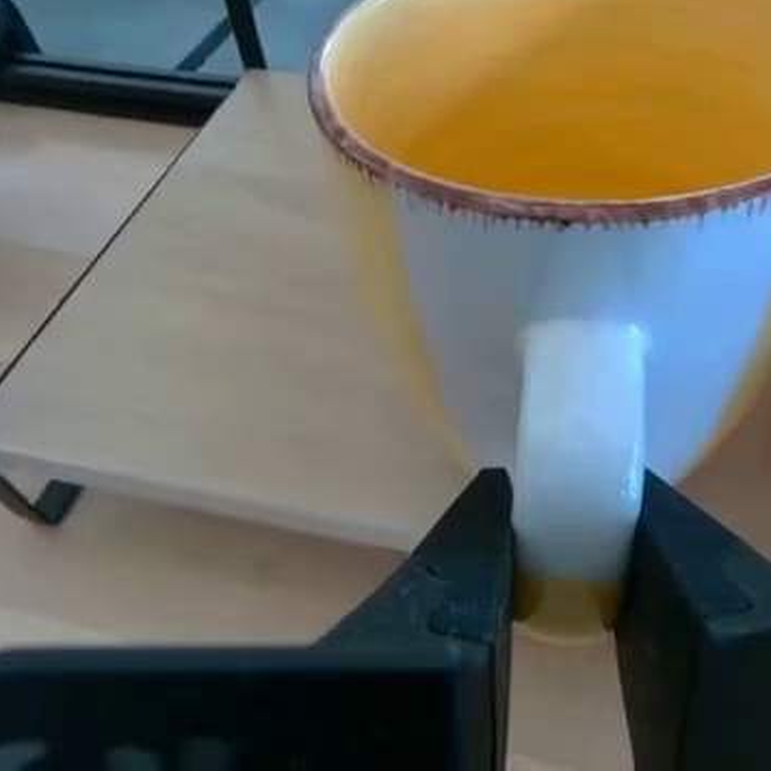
Question: Along whichever side is longest, how long is the white handle near (577, 481)? Round it.
Answer: 3 cm.

